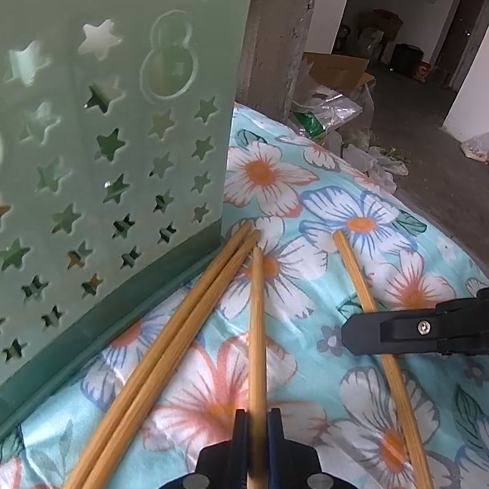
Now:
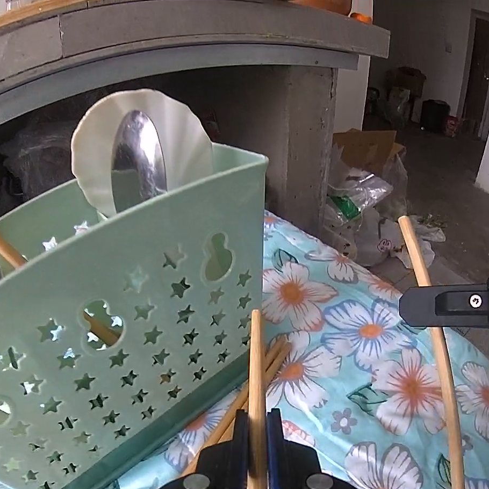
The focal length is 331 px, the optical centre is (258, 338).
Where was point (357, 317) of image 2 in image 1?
[343, 207]
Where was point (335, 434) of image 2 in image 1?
[322, 355]
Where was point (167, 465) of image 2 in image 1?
[86, 400]
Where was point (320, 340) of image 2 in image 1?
[298, 229]
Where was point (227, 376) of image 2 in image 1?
[173, 270]
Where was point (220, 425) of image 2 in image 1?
[161, 338]
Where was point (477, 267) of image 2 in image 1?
[439, 205]
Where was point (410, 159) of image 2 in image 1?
[377, 95]
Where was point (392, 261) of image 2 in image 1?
hidden
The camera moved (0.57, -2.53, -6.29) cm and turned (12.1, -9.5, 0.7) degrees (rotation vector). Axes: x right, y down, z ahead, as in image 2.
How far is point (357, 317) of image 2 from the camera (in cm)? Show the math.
Same point in image 1: (343, 207)
Lens distortion: too large to triangulate
Depth ≈ 25.5 cm
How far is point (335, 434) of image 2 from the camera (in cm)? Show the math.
Same point in image 1: (322, 355)
Lens distortion: small
With the camera's turn undone = (322, 355) rotated by (-12.1, 9.5, -0.7) degrees = (386, 429)
Disparity in x = 386 − 335 = 51 px
Pixels from centre = 386 − 258 = 128 px
Depth = (focal length × move right − pixels from centre × move ahead) / disparity = (331 × 0.57 − 128 × (-6.29)) / 51 = (188.67 − (-805.12)) / 51 = 993.79 / 51 = 19.5 cm
